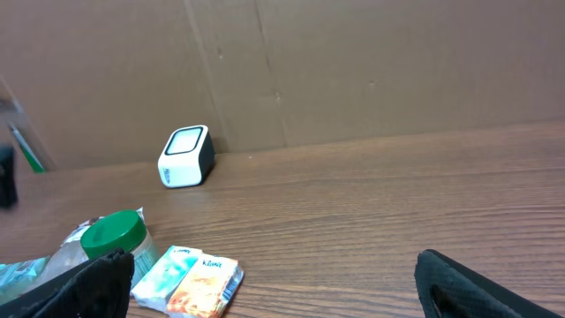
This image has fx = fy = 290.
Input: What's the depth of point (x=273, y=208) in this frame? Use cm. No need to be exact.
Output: 45 centimetres
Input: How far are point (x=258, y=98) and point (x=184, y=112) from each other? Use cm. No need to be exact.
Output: 19 centimetres
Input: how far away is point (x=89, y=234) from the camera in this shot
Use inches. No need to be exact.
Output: 13 inches
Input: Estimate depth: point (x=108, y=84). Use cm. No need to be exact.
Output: 69 centimetres
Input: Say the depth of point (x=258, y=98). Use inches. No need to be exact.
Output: 24 inches
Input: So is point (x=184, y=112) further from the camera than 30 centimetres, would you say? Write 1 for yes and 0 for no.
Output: 1
